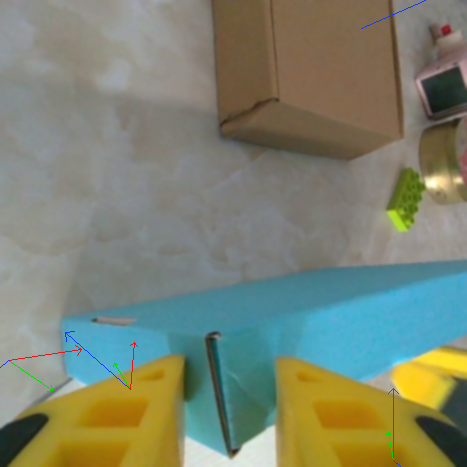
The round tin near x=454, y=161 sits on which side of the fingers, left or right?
right
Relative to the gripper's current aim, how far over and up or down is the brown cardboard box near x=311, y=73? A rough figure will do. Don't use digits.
right five centimetres and up six centimetres
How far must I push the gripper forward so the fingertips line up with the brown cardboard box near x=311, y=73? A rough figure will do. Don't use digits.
nineteen centimetres
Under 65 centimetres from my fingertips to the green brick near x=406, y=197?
yes
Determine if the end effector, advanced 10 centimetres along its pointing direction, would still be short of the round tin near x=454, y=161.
yes
